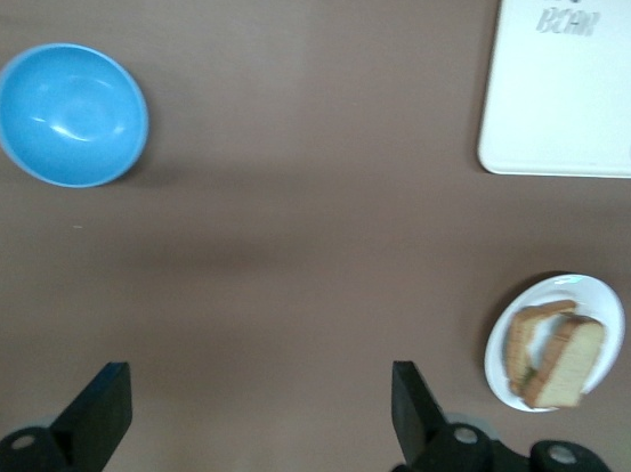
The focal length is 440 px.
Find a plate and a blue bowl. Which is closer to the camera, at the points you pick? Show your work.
Plate: pixel (596, 298), depth ≈ 63.7 cm
Blue bowl: pixel (67, 107), depth ≈ 44.6 cm
Compare the depths: 44.6 < 63.7
Closer to the camera: blue bowl
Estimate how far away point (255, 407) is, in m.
0.591
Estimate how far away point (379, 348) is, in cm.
60.9
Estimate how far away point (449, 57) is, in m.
0.528
